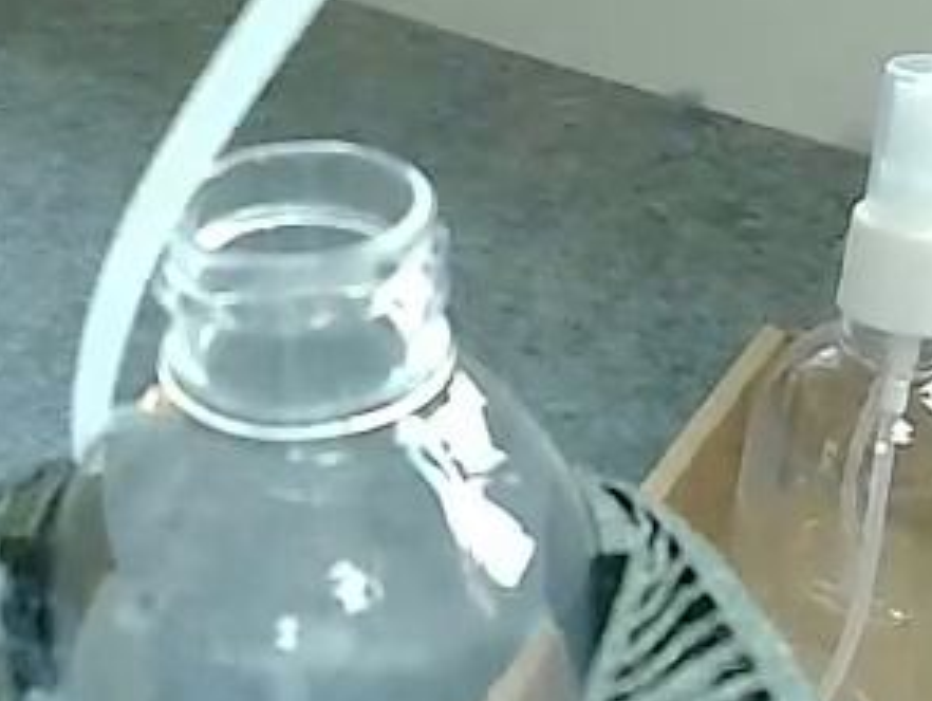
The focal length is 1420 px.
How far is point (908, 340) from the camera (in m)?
0.231
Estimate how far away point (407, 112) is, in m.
0.523
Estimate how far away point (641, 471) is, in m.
0.360
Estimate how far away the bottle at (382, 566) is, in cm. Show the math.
Real size ≈ 3.6 cm
Endpoints: (115, 566), (588, 566)
Size in the image = 588 − 115 = 473 px
Depth = focal length × real size ÷ size in the image = 1420 × 3.6 ÷ 473 = 10.8 cm
